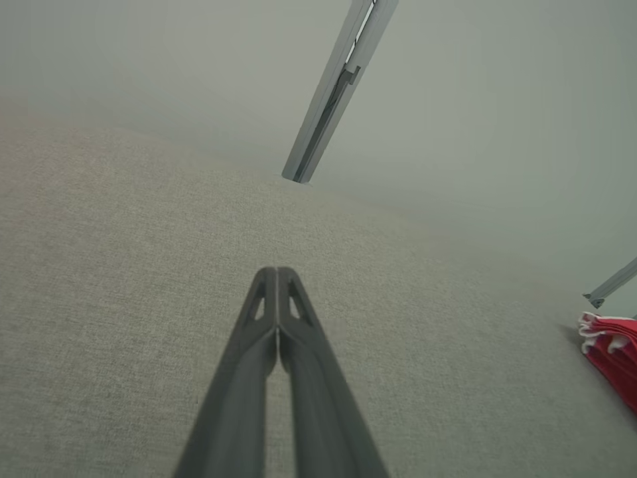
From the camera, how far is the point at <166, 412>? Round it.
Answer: 16 centimeters
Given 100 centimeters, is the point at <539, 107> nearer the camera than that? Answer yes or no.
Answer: Yes
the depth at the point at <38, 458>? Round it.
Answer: 13 centimeters
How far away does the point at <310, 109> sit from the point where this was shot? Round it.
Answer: 66 centimeters
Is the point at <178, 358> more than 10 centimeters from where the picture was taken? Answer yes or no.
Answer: Yes
